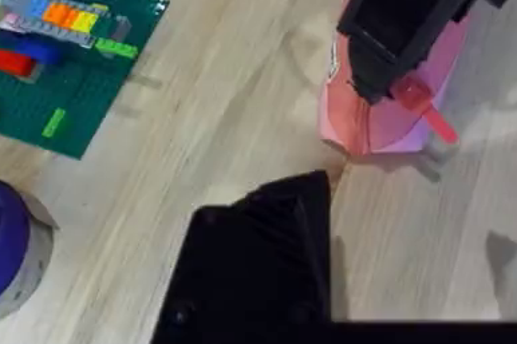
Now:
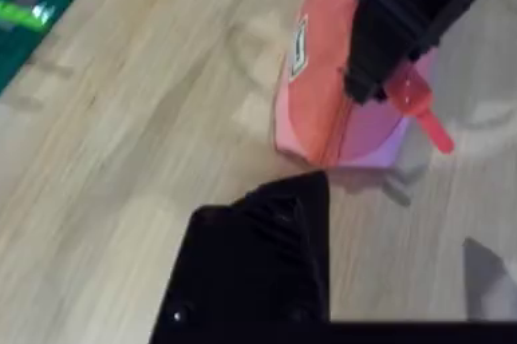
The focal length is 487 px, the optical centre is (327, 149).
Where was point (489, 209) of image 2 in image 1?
[516, 186]
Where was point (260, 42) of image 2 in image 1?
[311, 43]
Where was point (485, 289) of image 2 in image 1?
[507, 262]
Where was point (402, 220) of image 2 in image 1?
[433, 196]
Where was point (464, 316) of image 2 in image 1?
[485, 282]
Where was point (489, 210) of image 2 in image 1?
[516, 187]
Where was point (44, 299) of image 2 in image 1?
[151, 263]
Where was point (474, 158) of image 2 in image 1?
[505, 139]
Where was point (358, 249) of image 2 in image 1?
[392, 224]
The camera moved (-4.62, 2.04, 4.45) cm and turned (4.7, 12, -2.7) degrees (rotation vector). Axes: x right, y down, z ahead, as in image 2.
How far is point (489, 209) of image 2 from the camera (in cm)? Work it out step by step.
Match in image 1: (516, 186)
Lens distortion: small
Without the rotation = (516, 186) rotated by (-4.7, -12, 2.7) degrees = (404, 230)
Parallax in x = 404 − 489 = -85 px
Pixels from centre = 404 − 327 = 77 px
Depth = (focal length × move right − pixels from centre × move ahead) ÷ parallax = (487 × (-4.62) − 77 × 4.45) ÷ (-85) = (-2249.94 − 342.65) ÷ (-85) = -2592.59 ÷ (-85) = 30.5 cm
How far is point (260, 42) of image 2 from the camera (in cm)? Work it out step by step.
Match in image 1: (311, 43)
Lens distortion: small
Without the rotation = (311, 43) rotated by (-4.7, -12, 2.7) degrees = (212, 79)
Parallax in x = 212 − 260 = -48 px
Pixels from centre = 212 − 327 = -115 px
Depth = (focal length × move right − pixels from centre × move ahead) ÷ parallax = (487 × (-4.62) − (-115) × 4.45) ÷ (-48) = (-2249.94 − (-511.75)) ÷ (-48) = -1738.19 ÷ (-48) = 36.2 cm
